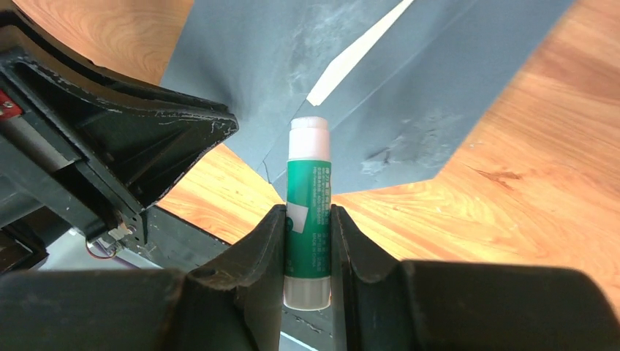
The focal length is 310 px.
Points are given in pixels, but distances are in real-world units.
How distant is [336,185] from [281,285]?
115 mm

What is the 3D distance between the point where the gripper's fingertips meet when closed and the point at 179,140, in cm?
8.6

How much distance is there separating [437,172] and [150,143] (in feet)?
0.557

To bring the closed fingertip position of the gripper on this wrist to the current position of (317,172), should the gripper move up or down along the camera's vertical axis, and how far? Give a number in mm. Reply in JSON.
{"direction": "up", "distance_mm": 19}

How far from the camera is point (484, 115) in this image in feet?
0.537

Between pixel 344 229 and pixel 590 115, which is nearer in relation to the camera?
pixel 344 229

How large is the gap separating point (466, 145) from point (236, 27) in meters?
0.148

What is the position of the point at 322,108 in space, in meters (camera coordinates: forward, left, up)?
(0.193, -0.010, 0.040)

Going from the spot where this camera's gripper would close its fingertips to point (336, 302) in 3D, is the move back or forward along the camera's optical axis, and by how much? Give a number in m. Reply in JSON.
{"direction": "back", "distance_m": 0.048}

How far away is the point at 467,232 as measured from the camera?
0.214m

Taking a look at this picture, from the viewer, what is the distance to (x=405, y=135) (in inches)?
7.33

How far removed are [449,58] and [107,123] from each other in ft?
0.545

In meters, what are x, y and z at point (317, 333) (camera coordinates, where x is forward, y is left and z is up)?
(0.359, -0.013, -0.183)

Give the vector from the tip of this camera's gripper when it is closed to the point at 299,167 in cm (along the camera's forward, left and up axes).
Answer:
(-2.0, -0.3, 2.1)

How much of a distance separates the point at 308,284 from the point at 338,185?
112 millimetres

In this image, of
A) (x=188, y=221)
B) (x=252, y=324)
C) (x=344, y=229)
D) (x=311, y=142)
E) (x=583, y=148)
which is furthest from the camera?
(x=188, y=221)

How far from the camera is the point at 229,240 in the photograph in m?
0.324

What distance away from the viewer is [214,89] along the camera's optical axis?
213 millimetres

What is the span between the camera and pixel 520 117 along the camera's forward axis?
6.24 inches

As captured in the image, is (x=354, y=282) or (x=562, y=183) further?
(x=562, y=183)

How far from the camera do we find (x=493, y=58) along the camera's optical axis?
0.146 meters

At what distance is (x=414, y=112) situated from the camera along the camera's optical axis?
0.176 meters

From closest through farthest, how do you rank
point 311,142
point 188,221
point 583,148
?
1. point 311,142
2. point 583,148
3. point 188,221

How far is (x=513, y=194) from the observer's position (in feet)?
0.608

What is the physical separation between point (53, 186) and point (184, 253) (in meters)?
0.252

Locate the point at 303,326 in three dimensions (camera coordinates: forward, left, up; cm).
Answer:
(36.0, 0.3, -17.6)

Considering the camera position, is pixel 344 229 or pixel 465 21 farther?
pixel 465 21
